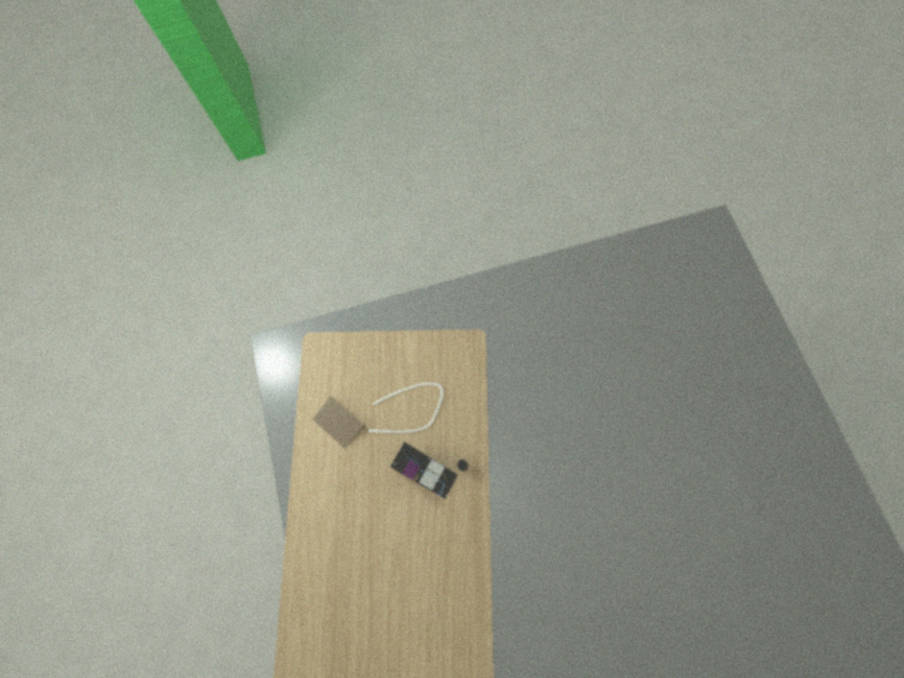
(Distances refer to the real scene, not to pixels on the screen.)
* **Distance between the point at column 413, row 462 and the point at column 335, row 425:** 20 centimetres
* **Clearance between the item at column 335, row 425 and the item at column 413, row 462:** 10 centimetres
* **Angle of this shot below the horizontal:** 71°
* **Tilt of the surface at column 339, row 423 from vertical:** 76°
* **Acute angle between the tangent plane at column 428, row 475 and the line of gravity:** 54°
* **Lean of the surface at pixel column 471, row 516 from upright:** 90°
